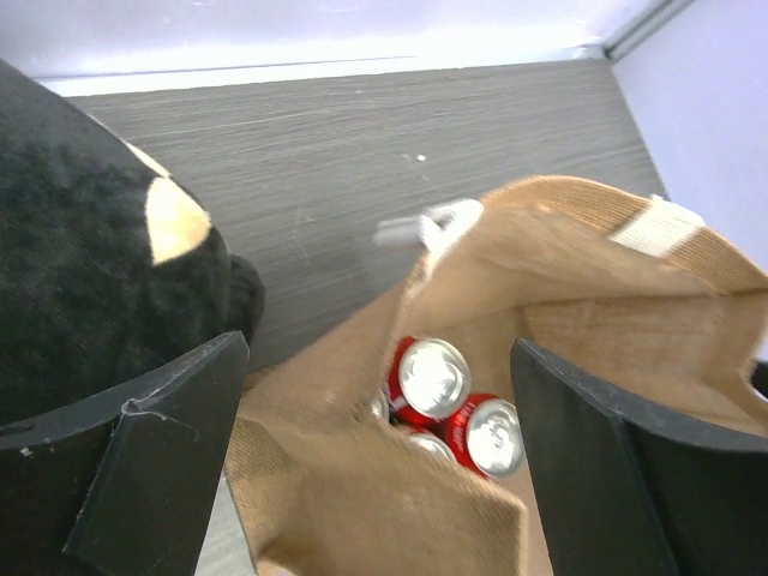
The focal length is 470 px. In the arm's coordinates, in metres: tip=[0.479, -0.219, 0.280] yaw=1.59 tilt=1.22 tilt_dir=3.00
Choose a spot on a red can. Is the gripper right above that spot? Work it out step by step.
Red can: pixel (430, 383)
Going straight down, the gripper lands at: (253, 399)
Offset right in the picture ≈ 0.102 m
Offset up in the picture ≈ 0.007 m
Picture right, in the arm's axes = (cos(yaw), sin(yaw)) = (cos(1.59), sin(1.59)) = (-0.019, 1.000)
Picture up, in the arm's axes = (-sin(yaw), cos(yaw)) = (-1.000, -0.019)
Move = offset right × picture right + offset up × picture up = 0.102 × (-0.019, 1.000) + 0.007 × (-1.000, -0.019) = (-0.009, 0.102) m
Target = tip + move = (0.479, -0.219) + (-0.009, 0.102) = (0.470, -0.117) m
Distance to move = √((-0.009)² + 0.102²) = 0.102 m
Lined up (within 0.02 m)? 0.102 ≥ 0.02, so no
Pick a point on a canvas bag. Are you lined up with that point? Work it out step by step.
Canvas bag: pixel (615, 279)
Going straight down, the gripper lands at: (253, 399)
Offset right in the picture ≈ 0.214 m
Offset up in the picture ≈ 0.077 m
Picture right, in the arm's axes = (cos(yaw), sin(yaw)) = (cos(1.59), sin(1.59)) = (-0.019, 1.000)
Picture up, in the arm's axes = (-sin(yaw), cos(yaw)) = (-1.000, -0.019)
Move = offset right × picture right + offset up × picture up = 0.214 × (-0.019, 1.000) + 0.077 × (-1.000, -0.019) = (-0.081, 0.213) m
Target = tip + move = (0.479, -0.219) + (-0.081, 0.213) = (0.398, -0.006) m
Distance to move = √((-0.081)² + 0.213²) = 0.228 m
Lined up (within 0.02 m)? 0.228 ≥ 0.02, so no
